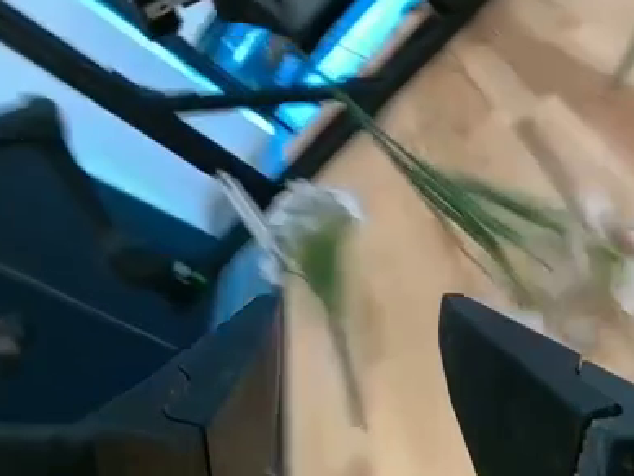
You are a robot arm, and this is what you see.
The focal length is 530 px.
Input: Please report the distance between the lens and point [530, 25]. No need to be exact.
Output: Depth: 53 cm.
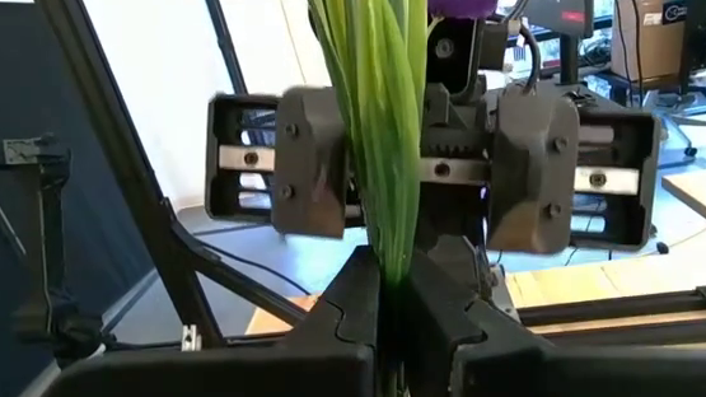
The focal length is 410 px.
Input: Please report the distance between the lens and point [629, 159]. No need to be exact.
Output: Depth: 17 cm.
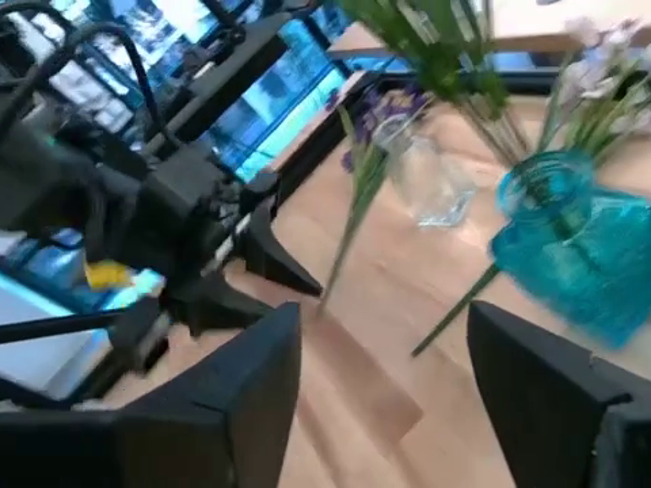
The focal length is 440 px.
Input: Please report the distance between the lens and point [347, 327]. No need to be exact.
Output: Depth: 44 cm.
